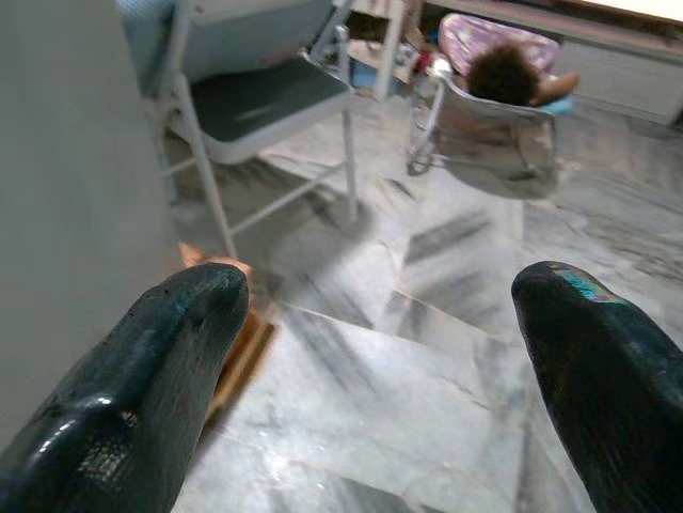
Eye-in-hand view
depth check: pixel (457, 221) beyond pixel (281, 347)? yes
What depth would a depth sensor at the camera report for pixel (81, 91)? About 41.8 centimeters from the camera.
Estimate the distance between the camera and pixel (95, 124). The camera is 44.7 centimeters from pixel (95, 124).
I'd like the distance from the camera to pixel (478, 454). 81.8 centimeters.
